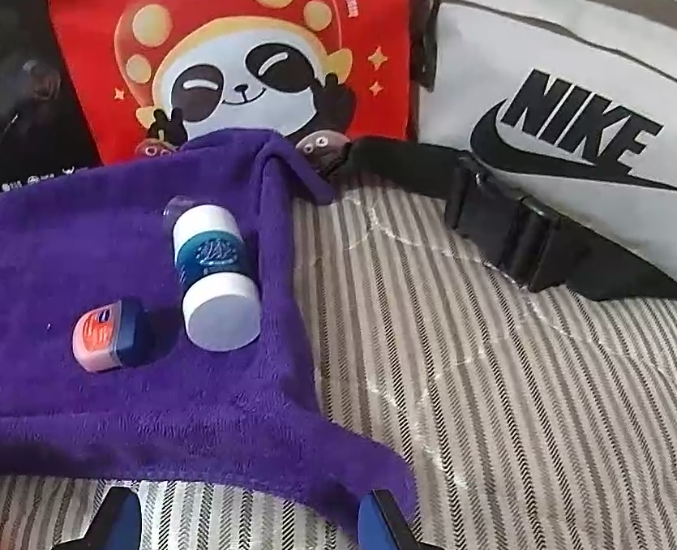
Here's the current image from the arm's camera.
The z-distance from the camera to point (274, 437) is 0.157 m.
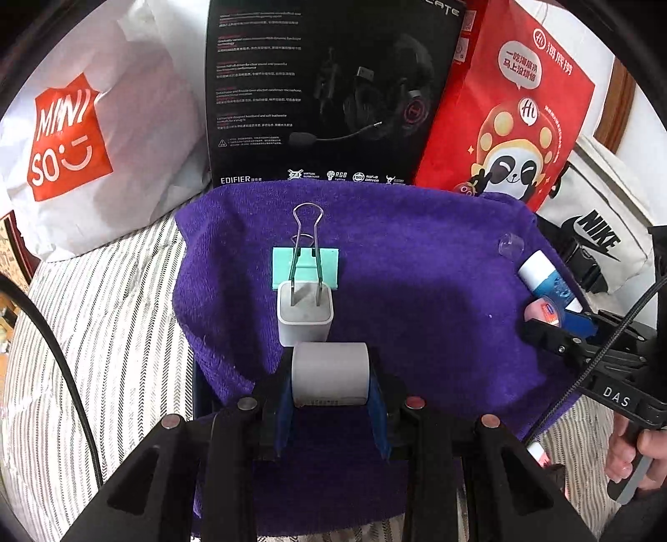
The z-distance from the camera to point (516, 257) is 0.211 m.
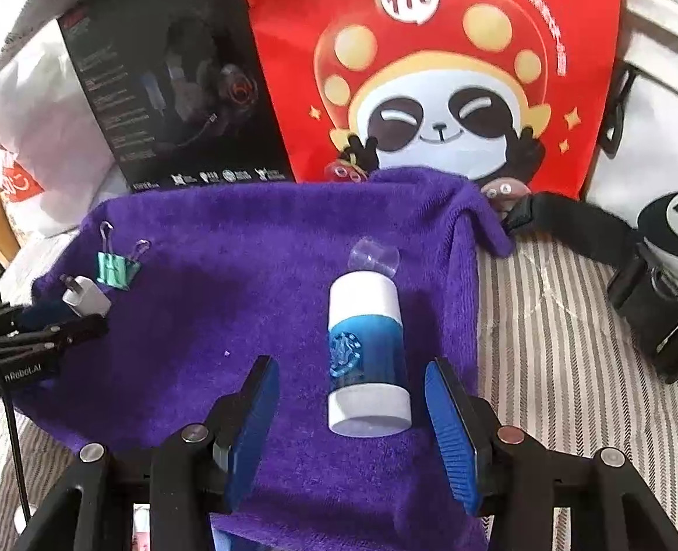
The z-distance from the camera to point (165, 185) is 0.331 m.
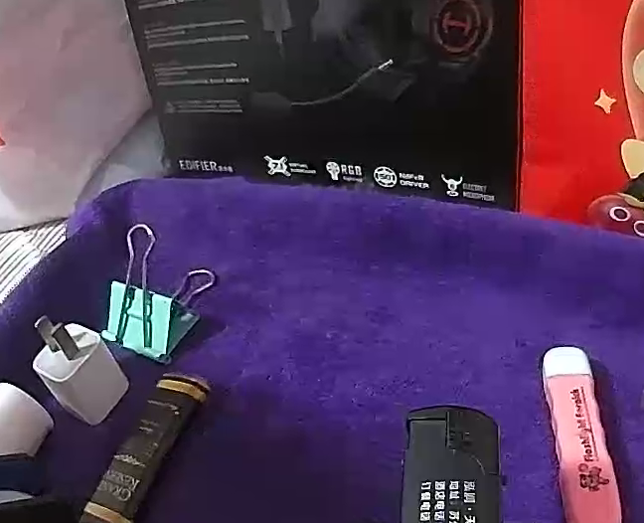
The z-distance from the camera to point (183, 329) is 0.252 m.
